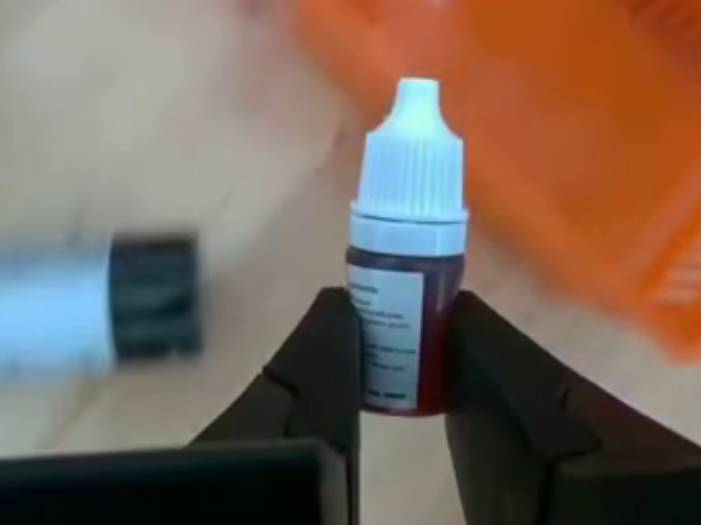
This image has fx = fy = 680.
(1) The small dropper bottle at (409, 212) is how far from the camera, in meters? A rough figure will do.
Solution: approximately 0.09 meters
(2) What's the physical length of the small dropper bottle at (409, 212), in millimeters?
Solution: approximately 47 millimeters
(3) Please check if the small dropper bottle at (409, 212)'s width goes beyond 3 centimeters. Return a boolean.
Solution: false
